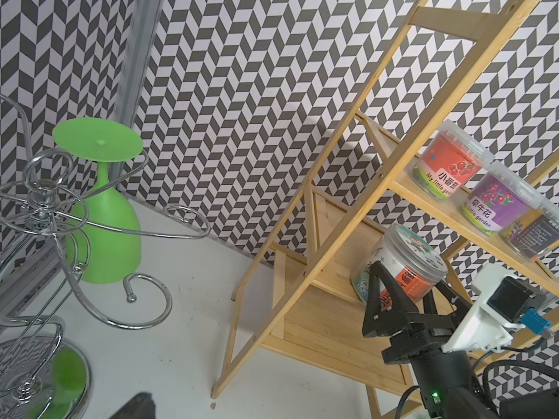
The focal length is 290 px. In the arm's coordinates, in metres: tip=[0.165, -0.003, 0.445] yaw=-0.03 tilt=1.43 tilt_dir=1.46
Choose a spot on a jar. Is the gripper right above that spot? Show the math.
Jar: pixel (404, 267)
Spot straight below the gripper: below the image
Gap right in the image ≈ 0.193 m
Gap up in the image ≈ 0.211 m
Image right, in the arm's axes = (cos(yaw), sin(yaw)) = (cos(-0.03), sin(-0.03)) = (1.000, -0.030)
Image up, in the arm's axes = (-sin(yaw), cos(yaw)) = (0.030, 1.000)
Move = gap right × image right + gap up × image up = 0.193 × (1.000, -0.030) + 0.211 × (0.030, 1.000) = (0.199, 0.205) m
Target = tip + move = (0.165, -0.003) + (0.199, 0.205) = (0.364, 0.202) m
Distance to move = √(0.199² + 0.205²) = 0.286 m
Lined up (within 0.02 m)? 0.286 ≥ 0.02, so no
